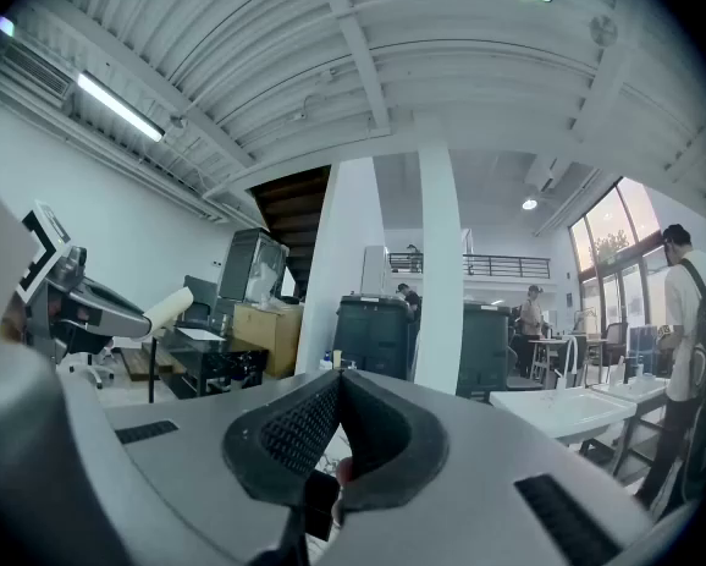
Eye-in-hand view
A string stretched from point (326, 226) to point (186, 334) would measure 1.4 metres.
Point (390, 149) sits 1.5 metres from the camera.
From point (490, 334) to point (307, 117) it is 2.4 metres.
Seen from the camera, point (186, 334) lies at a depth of 1.0 metres.
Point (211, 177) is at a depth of 2.2 metres.
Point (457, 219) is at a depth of 1.0 metres.
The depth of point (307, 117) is 1.4 metres.
